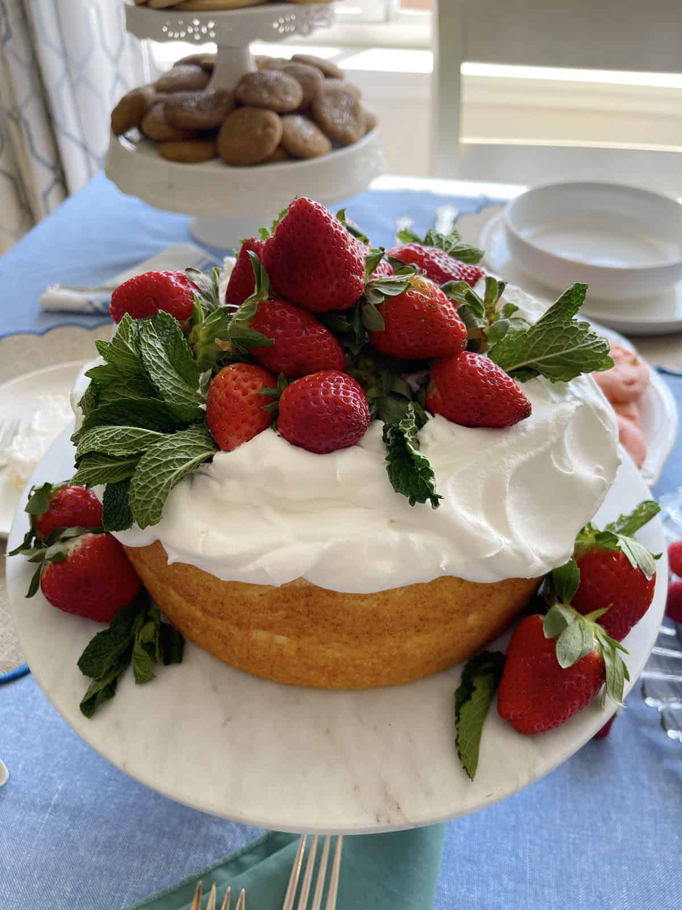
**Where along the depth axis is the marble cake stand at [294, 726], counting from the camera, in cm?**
52.3 centimetres

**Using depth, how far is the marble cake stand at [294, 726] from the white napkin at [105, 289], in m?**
0.431 metres

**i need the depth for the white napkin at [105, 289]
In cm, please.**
85.4 centimetres

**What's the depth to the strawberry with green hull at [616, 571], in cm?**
53.5 centimetres

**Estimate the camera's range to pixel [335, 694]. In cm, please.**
54.1 centimetres

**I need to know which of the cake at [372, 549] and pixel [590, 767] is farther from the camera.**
Pixel [590, 767]

